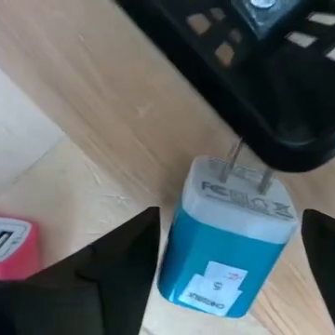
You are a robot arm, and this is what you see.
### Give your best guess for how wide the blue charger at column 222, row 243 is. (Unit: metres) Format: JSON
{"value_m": 0.03}

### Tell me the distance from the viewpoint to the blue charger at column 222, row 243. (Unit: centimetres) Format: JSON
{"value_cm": 8}

